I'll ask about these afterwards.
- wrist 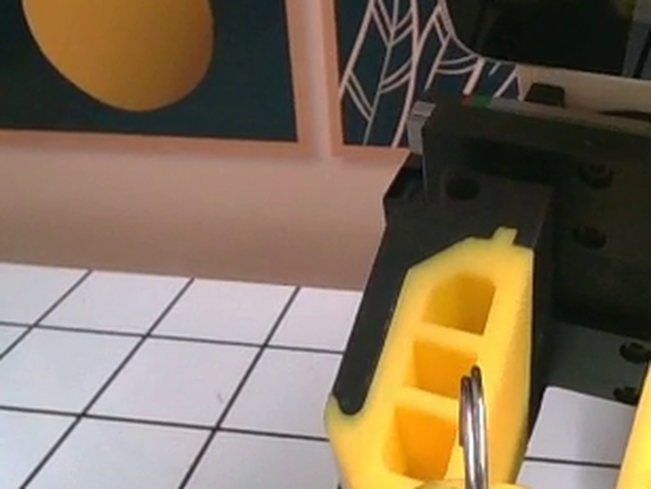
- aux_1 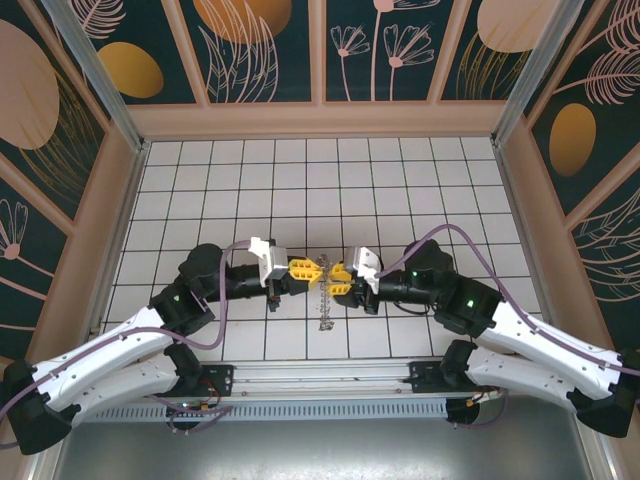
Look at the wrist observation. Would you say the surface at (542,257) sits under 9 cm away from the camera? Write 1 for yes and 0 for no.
0
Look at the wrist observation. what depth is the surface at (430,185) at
Close to 15.8 cm.
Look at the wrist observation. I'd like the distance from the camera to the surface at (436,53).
Roughly 70.2 cm.
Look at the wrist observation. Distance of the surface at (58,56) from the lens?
Depth: 80.5 cm.
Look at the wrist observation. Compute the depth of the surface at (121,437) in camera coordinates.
I'd estimate 60.2 cm.
